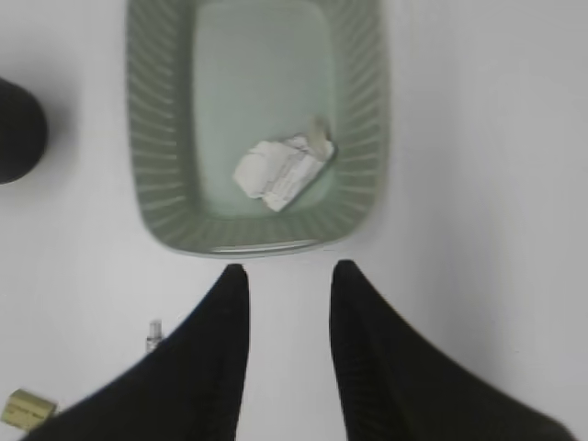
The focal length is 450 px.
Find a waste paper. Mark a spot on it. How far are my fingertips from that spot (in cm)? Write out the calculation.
Where the fingertips would meet: at (291, 298), depth: about 12.1 cm
Waste paper: at (281, 169), depth: about 34.0 cm
Forward = object depth - fingertip depth = 34.0 - 12.1 = 21.9 cm
Right of the fingertips: about -1.0 cm
Down from the fingertips: about -5.1 cm
Distance = sqrt(forward^2 + right^2 + down^2) = sqrt(21.9^2 + (-1.0)^2 + (-5.1)^2) = 22.5 cm
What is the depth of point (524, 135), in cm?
36.3
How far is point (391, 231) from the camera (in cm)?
36.0
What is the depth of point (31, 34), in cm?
33.8
